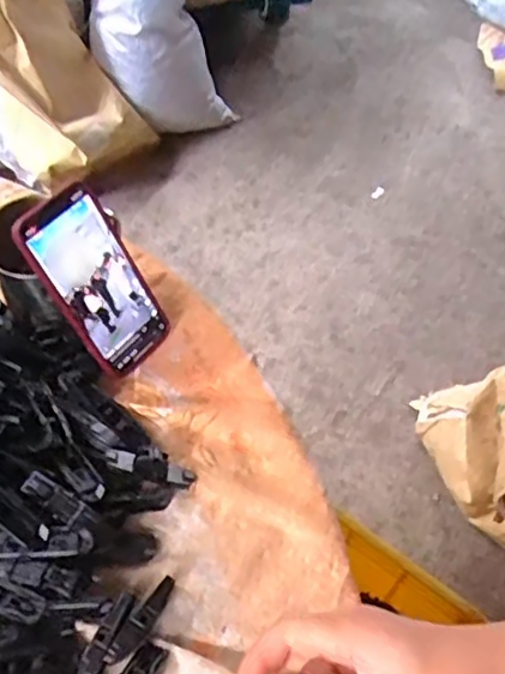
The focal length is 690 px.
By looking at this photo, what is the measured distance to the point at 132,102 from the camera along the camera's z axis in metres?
1.529

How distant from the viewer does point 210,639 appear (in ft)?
1.603

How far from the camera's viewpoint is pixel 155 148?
159.8 cm

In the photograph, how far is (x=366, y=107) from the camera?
5.314 feet

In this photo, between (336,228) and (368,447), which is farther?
(336,228)

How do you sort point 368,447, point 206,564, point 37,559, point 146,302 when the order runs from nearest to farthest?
point 37,559 < point 206,564 < point 146,302 < point 368,447

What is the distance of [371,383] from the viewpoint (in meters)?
1.464

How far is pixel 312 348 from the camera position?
4.859 ft

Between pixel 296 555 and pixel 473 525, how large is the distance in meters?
0.896

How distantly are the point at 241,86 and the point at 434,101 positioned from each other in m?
0.462

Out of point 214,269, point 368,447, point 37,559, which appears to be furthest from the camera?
point 214,269

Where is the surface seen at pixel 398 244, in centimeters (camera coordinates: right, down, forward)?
(33.7, -21.3, 163.8)

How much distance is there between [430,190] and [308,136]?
0.317m

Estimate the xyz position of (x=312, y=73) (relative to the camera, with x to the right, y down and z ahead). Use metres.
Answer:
(0.140, -0.623, 1.697)

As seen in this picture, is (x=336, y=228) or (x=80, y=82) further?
(x=336, y=228)

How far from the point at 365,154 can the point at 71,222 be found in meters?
1.215

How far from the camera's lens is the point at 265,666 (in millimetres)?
345

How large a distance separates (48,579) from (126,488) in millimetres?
91

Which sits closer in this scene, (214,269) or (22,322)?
(22,322)

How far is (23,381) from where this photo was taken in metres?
0.556

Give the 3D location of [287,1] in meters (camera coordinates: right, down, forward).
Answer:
(0.077, -0.765, 1.644)

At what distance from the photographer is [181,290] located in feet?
2.167

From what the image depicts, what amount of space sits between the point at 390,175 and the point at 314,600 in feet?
4.300
